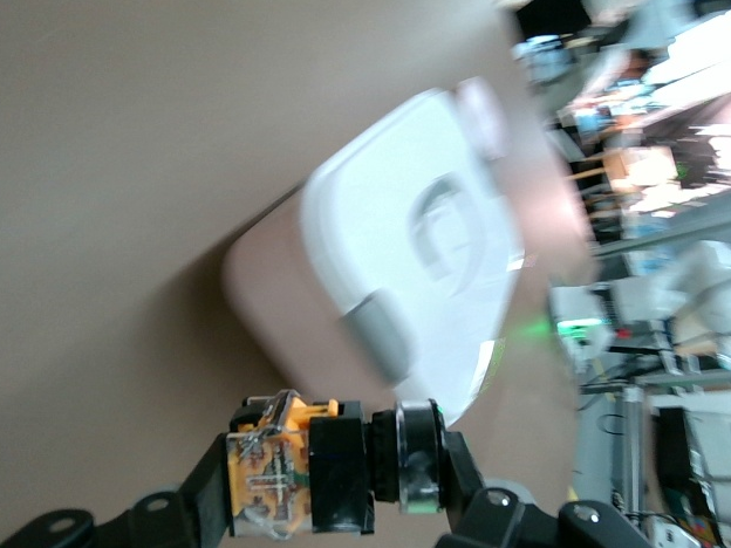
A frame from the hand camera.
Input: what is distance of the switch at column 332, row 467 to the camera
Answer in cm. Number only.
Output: 13.1
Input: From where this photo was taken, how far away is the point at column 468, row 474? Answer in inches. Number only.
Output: 4.9
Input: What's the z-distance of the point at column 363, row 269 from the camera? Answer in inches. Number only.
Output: 12.8
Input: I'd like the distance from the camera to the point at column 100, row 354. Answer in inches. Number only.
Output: 12.6
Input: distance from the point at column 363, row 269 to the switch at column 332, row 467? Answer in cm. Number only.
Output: 20.4
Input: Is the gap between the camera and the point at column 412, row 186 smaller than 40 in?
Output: Yes.
